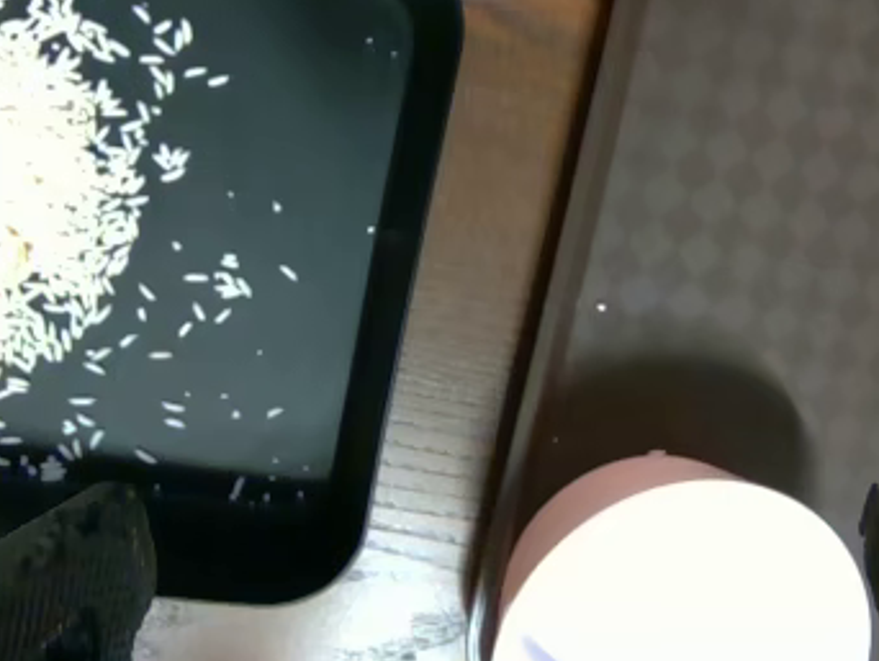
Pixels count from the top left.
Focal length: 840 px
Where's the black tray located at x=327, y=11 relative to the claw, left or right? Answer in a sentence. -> Aligning the TCP with the black tray located at x=327, y=11 requires a shift to the left.
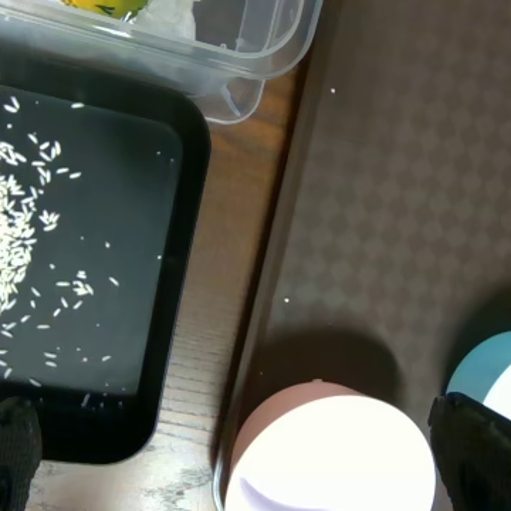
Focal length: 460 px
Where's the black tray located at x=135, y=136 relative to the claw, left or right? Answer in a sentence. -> Aligning the TCP with the black tray located at x=135, y=136 requires a shift to the left.
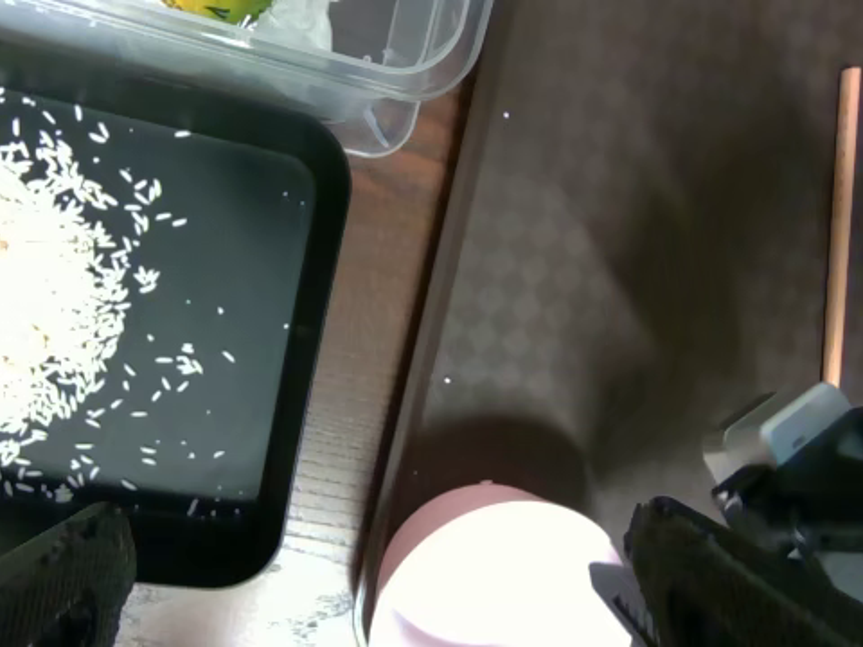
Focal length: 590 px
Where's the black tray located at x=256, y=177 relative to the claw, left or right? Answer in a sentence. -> Aligning the TCP with the black tray located at x=256, y=177 requires a shift to the left.
